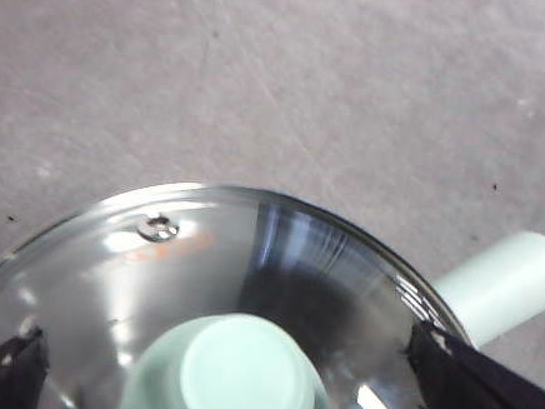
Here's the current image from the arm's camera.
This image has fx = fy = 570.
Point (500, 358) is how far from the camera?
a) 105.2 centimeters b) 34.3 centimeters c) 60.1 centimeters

b) 34.3 centimeters

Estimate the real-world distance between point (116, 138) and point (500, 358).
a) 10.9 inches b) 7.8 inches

a) 10.9 inches

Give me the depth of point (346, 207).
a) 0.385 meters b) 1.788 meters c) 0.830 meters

a) 0.385 meters

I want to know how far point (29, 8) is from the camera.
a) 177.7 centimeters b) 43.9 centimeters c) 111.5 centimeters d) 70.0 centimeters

b) 43.9 centimeters

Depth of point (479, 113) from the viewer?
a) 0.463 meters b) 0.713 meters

a) 0.463 meters

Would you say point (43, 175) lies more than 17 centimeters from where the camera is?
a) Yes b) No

a) Yes

